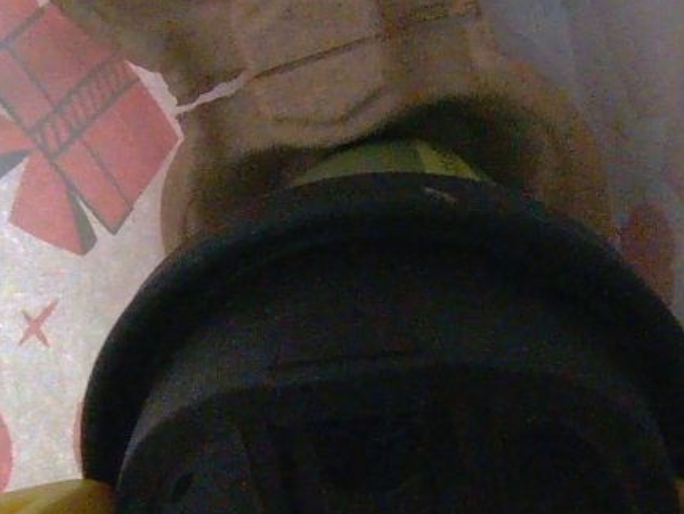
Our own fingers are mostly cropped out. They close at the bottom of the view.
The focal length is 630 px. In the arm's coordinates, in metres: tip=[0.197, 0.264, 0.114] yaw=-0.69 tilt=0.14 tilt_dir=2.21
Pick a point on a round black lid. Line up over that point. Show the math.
Round black lid: pixel (394, 423)
Going straight down, the gripper lands at: (365, 501)
Offset right in the picture: about 0.005 m
Offset up in the picture: about 0.025 m
Picture right, in the arm's axes = (cos(yaw), sin(yaw)) = (cos(-0.69), sin(-0.69)) = (0.771, -0.637)
Picture up, in the arm's axes = (-sin(yaw), cos(yaw)) = (0.637, 0.771)
Move = offset right * picture right + offset up * picture up = 0.005 * (0.771, -0.637) + 0.025 * (0.637, 0.771) = (0.020, 0.016) m
New position = tip + move = (0.197, 0.264) + (0.020, 0.016) = (0.217, 0.280) m
Distance to move = sqrt(0.020^2 + 0.016^2) = 0.026 m
Lined up before moving (within 0.02 m)? 0.026 >= 0.02, so no
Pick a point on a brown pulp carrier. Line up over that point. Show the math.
Brown pulp carrier: pixel (322, 8)
Going straight down, the gripper lands at: (365, 501)
Offset right in the picture: about -0.017 m
Offset up in the picture: about 0.066 m
Picture right, in the arm's axes = (cos(yaw), sin(yaw)) = (cos(-0.69), sin(-0.69)) = (0.771, -0.637)
Picture up, in the arm's axes = (-sin(yaw), cos(yaw)) = (0.637, 0.771)
Move = offset right * picture right + offset up * picture up = -0.017 * (0.771, -0.637) + 0.066 * (0.637, 0.771) = (0.029, 0.062) m
New position = tip + move = (0.197, 0.264) + (0.029, 0.062) = (0.226, 0.326) m
Distance to move = sqrt(0.029^2 + 0.062^2) = 0.068 m
Lined up before moving (within 0.02 m)? 0.068 >= 0.02, so no
